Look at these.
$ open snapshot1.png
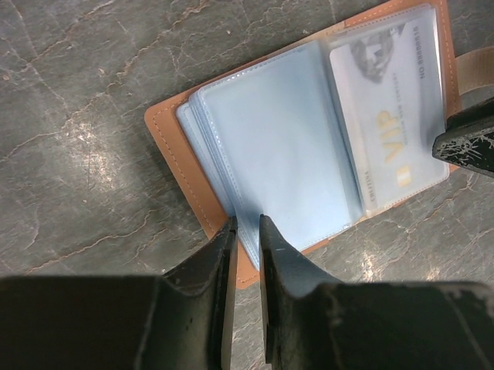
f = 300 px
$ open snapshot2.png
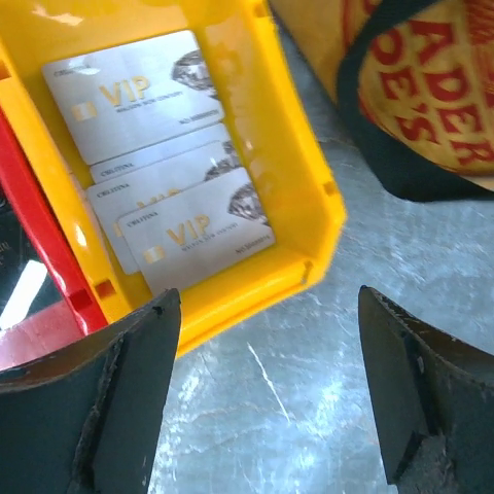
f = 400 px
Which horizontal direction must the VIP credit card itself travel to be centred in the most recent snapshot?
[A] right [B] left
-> A
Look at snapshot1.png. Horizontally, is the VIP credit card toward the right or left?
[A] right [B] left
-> A
